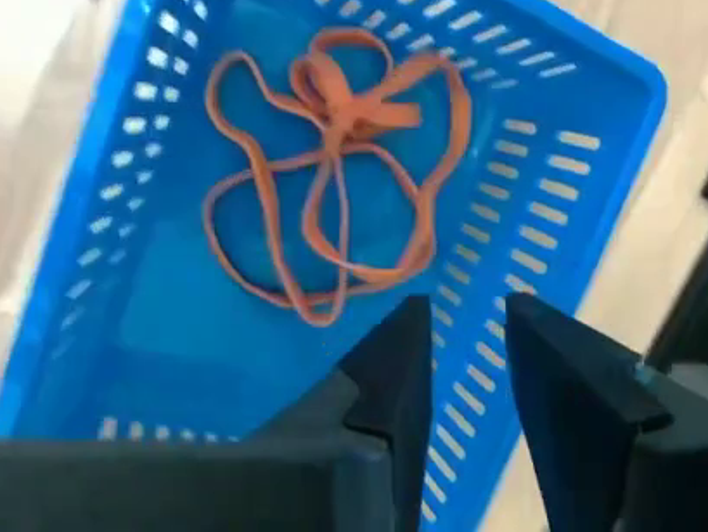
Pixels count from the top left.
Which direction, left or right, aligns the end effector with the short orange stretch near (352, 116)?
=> left
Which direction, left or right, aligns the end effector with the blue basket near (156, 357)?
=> left
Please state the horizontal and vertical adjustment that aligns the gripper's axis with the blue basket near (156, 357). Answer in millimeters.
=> left by 83 millimeters / down by 34 millimeters
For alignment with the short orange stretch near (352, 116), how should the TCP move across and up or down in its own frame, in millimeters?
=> left by 26 millimeters / up by 32 millimeters
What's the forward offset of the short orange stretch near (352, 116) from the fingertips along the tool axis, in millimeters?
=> approximately 53 millimeters
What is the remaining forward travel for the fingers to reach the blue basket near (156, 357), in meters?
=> approximately 0.040 meters
